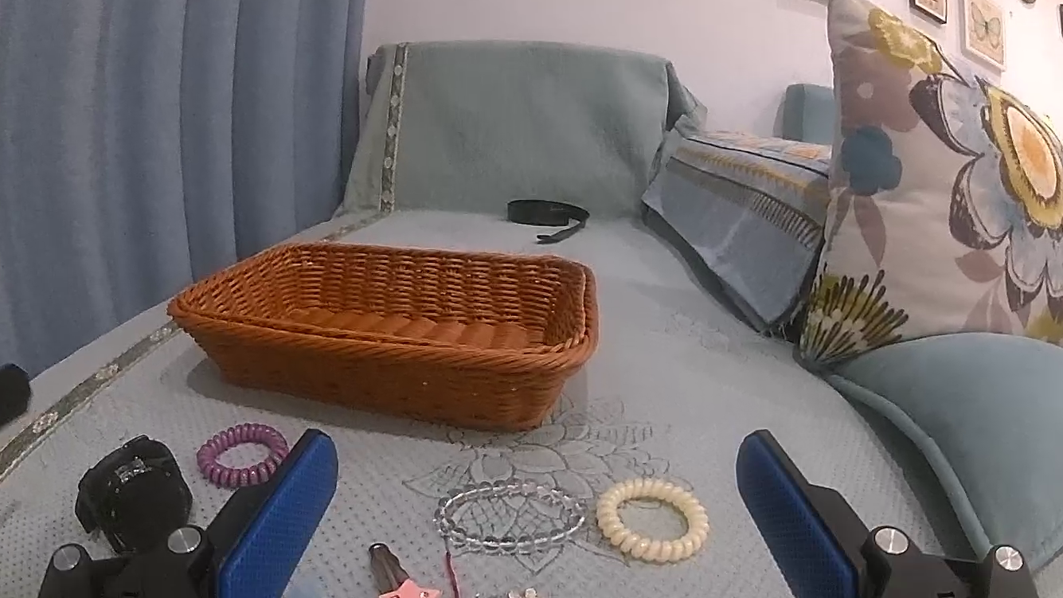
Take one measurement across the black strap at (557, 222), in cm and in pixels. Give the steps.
Real size ≈ 16.5 cm
Endpoints: (512, 222), (586, 222)
Size in pixels = 586 − 512 = 74 px
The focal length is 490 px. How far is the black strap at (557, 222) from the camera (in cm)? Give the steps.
Distance = focal length × real size / size in pixels = 490 × 16.5 / 74 = 109.3 cm
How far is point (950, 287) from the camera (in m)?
0.324
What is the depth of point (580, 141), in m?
1.145
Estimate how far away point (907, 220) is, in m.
0.334
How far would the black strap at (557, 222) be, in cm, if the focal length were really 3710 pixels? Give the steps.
Distance = focal length × real size / size in pixels = 3710 × 16.5 / 74 = 827.2 cm
